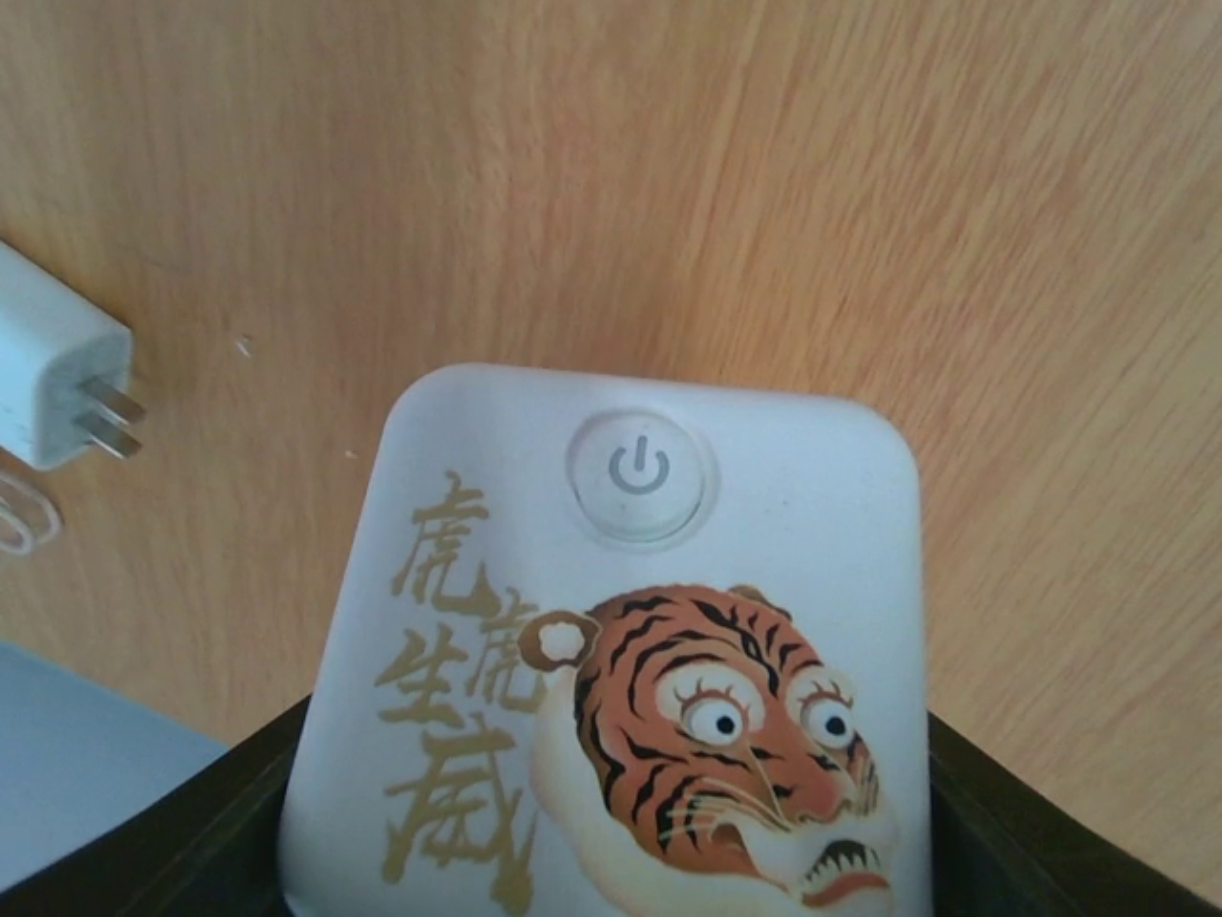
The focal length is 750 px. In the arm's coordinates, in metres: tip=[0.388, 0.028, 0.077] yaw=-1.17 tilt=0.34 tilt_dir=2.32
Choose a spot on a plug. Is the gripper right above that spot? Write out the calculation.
Plug: at (65, 354)
Going straight down, the gripper lands at: (721, 451)
Gap right in the image ~ -0.145 m
Gap up in the image ~ 0.009 m
Image right, in the arm's axes = (cos(yaw), sin(yaw)) = (cos(-1.17), sin(-1.17)) = (0.390, -0.921)
Image up, in the arm's axes = (-sin(yaw), cos(yaw)) = (0.921, 0.390)
Move = gap right * image right + gap up * image up = -0.145 * (0.390, -0.921) + 0.009 * (0.921, 0.390) = (-0.048, 0.137) m
Target = tip + move = (0.388, 0.028) + (-0.048, 0.137) = (0.340, 0.165) m
Length of the move = sqrt((-0.048)**2 + 0.137**2) = 0.145 m
Lined up (within 0.02 m)? 0.145 >= 0.02, so no
